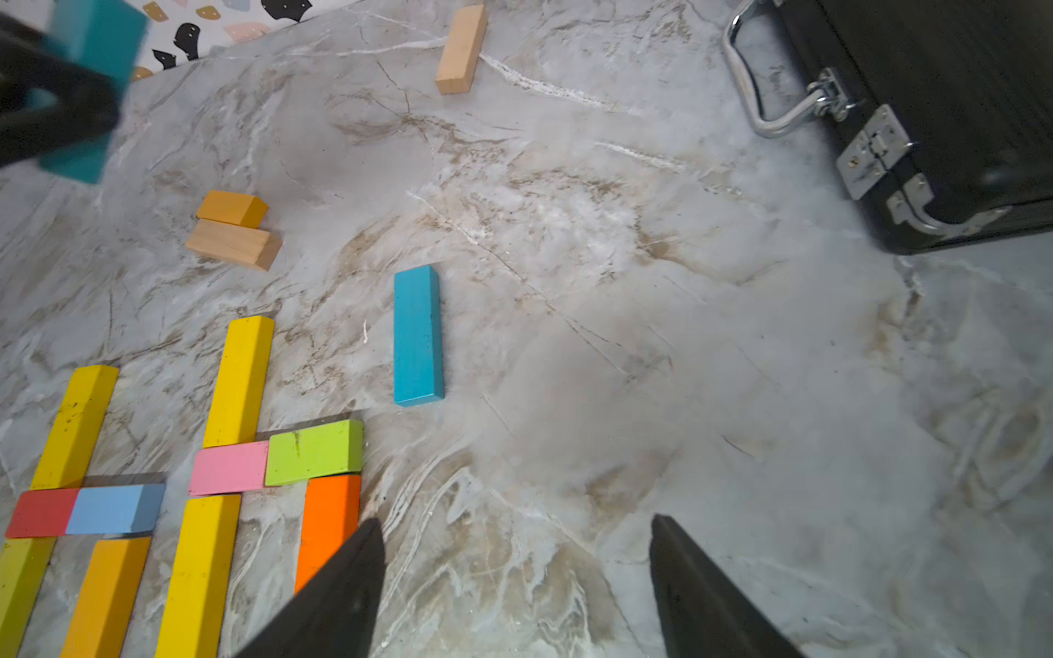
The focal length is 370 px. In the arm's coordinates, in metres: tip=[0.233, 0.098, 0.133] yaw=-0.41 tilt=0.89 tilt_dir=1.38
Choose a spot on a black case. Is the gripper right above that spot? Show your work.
Black case: pixel (941, 113)
Spot straight below the gripper: (577, 513)
Error right in the picture ≈ 0.181 m
Error up in the picture ≈ 0.161 m
Picture right, in the arm's axes = (cos(yaw), sin(yaw)) = (cos(-0.41), sin(-0.41)) = (0.917, -0.399)
Picture up, in the arm's axes = (-sin(yaw), cos(yaw)) = (0.399, 0.917)
Move = error right * picture right + error up * picture up = 0.181 * (0.917, -0.399) + 0.161 * (0.399, 0.917) = (0.230, 0.075) m
New position = tip + move = (0.233, 0.098) + (0.230, 0.075) = (0.463, 0.173) m
Length of the move = sqrt(0.230^2 + 0.075^2) = 0.242 m
Lined up (within 0.02 m)? 0.242 >= 0.02, so no
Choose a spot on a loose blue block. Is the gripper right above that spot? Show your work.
Loose blue block: pixel (417, 334)
Spot straight below the gripper: (577, 513)
Error right in the picture ≈ -0.099 m
Error up in the picture ≈ 0.100 m
Picture right, in the arm's axes = (cos(yaw), sin(yaw)) = (cos(-0.41), sin(-0.41)) = (0.917, -0.399)
Picture up, in the arm's axes = (-sin(yaw), cos(yaw)) = (0.399, 0.917)
Move = error right * picture right + error up * picture up = -0.099 * (0.917, -0.399) + 0.100 * (0.399, 0.917) = (-0.051, 0.131) m
New position = tip + move = (0.233, 0.098) + (-0.051, 0.131) = (0.182, 0.229) m
Length of the move = sqrt((-0.051)^2 + 0.131^2) = 0.141 m
Lined up (within 0.02 m)? 0.141 >= 0.02, so no
